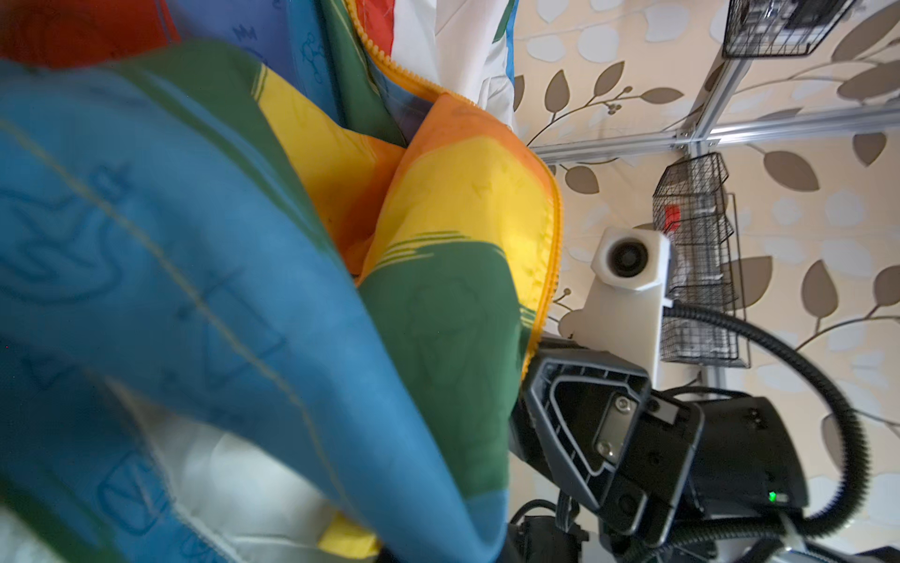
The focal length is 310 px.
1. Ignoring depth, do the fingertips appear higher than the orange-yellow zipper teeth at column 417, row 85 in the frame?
No.
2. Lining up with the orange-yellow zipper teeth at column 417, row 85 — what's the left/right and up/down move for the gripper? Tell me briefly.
Just 0.6 inches to the left and 4.0 inches up.
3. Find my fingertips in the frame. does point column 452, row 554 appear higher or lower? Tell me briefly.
Point column 452, row 554 is lower in the frame.
